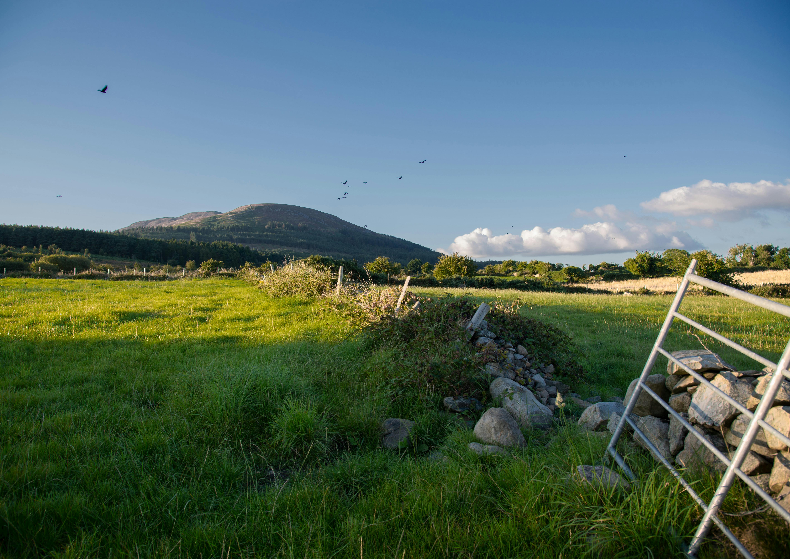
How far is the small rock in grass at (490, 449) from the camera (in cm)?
323.0
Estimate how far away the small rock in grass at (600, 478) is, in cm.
245.9
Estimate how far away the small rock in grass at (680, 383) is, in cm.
283.6
